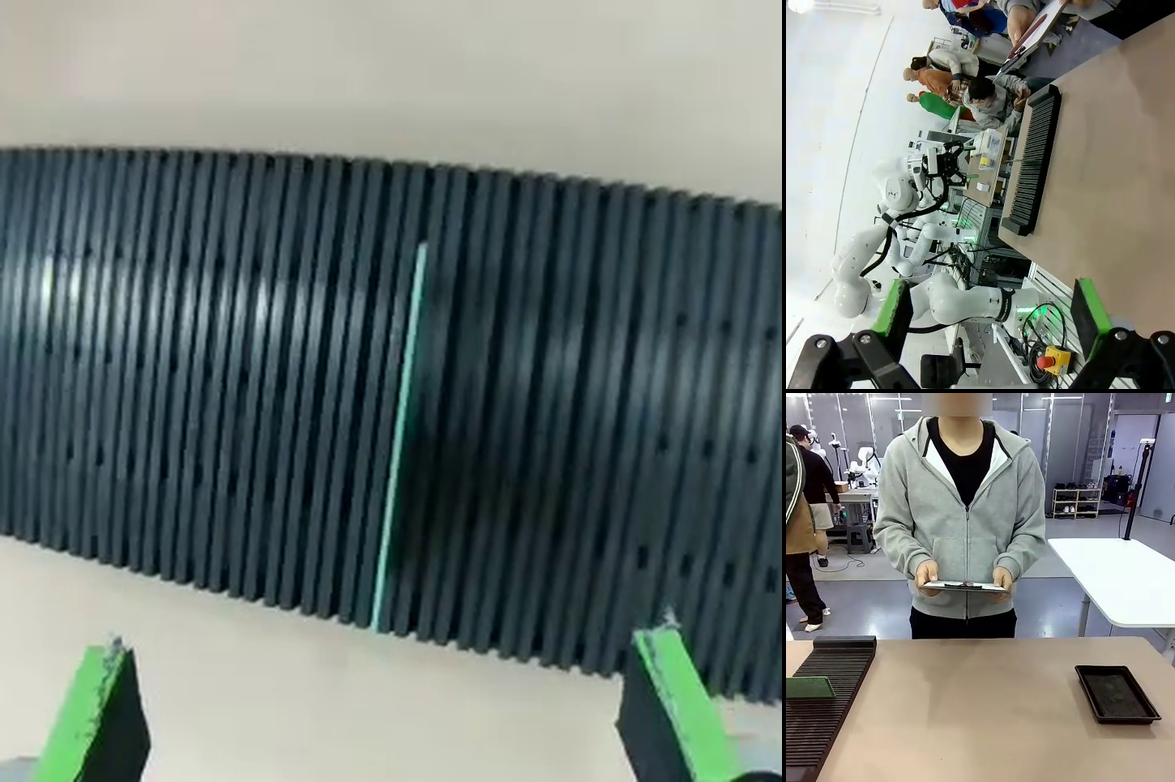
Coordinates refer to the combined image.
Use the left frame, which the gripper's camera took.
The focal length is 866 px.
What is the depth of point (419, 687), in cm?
33.3
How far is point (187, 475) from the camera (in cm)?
34.2
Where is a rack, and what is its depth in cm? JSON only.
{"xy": [701, 476], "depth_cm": 29.0}
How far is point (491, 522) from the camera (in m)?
0.31
